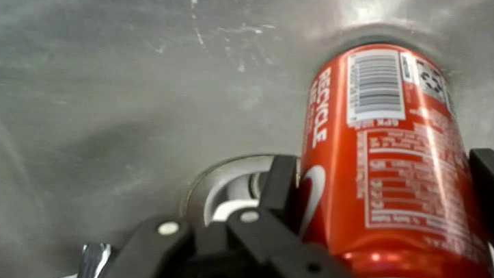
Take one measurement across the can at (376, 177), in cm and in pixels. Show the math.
True span: about 5.2 cm
Edges: (301, 197), (465, 154)
Span in the image = sqrt((465 - 301)^2 + (197 - 154)^2) = 170 px
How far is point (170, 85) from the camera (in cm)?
21.8
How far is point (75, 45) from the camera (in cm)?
21.0
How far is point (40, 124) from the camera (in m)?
0.240
